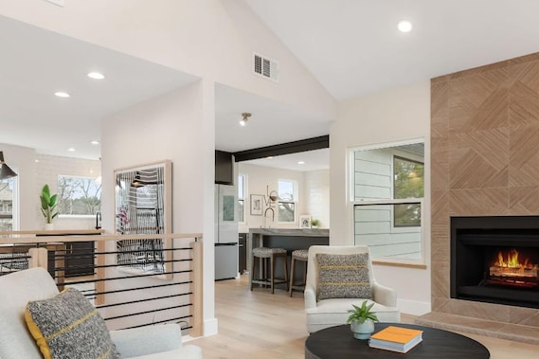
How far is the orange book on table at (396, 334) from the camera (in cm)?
247.5
